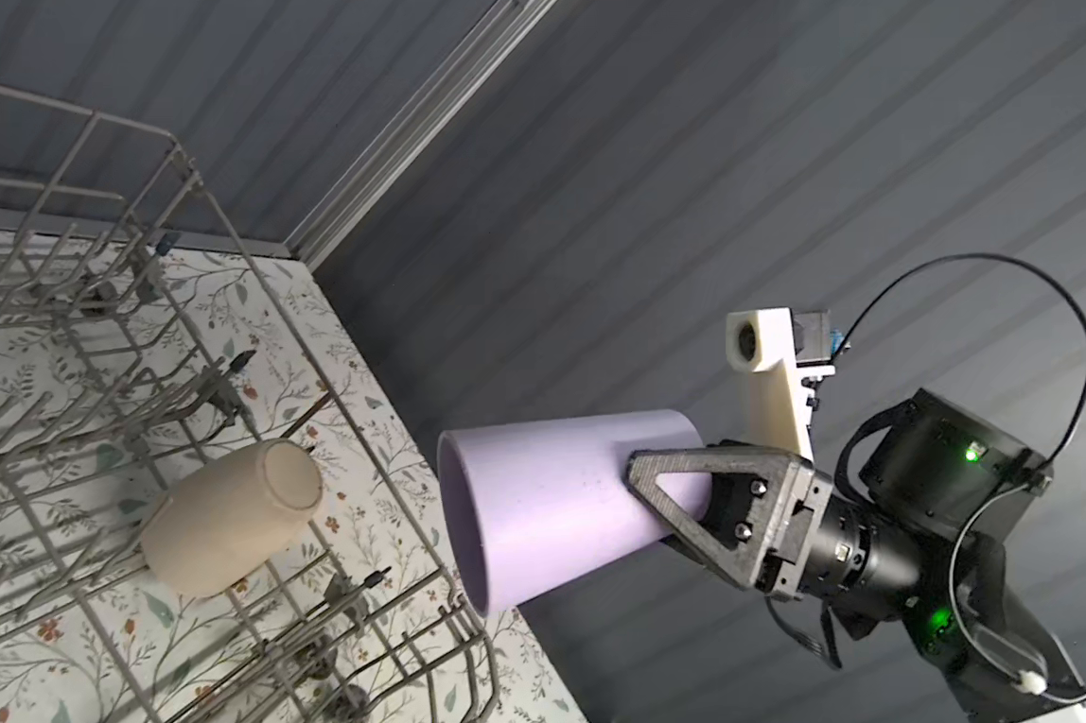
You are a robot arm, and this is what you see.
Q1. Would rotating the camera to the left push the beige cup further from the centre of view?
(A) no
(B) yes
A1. A

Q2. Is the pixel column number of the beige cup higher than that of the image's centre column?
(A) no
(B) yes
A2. A

